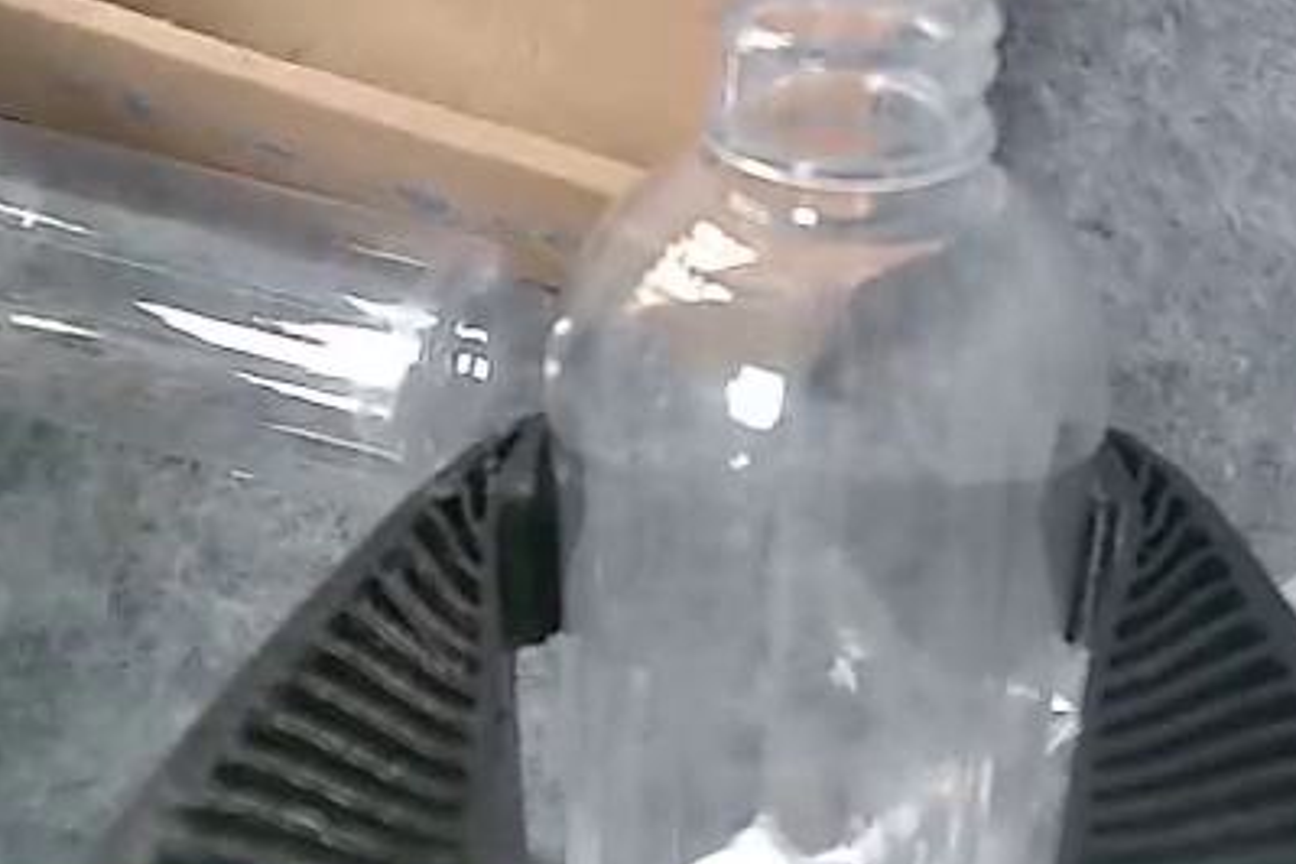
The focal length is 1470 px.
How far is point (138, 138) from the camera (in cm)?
22.9
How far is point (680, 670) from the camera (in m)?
0.128
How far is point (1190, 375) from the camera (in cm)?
23.5
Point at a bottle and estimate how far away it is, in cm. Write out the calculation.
Pixel: (115, 293)
Opposite edges: (116, 436), (184, 168)
Apparent size = sqrt((184 - 116)^2 + (436 - 168)^2) = 276 px
Real size ≈ 4.4 cm
Depth = focal length * real size / apparent size = 1470 * 4.4 / 276 = 23.4 cm
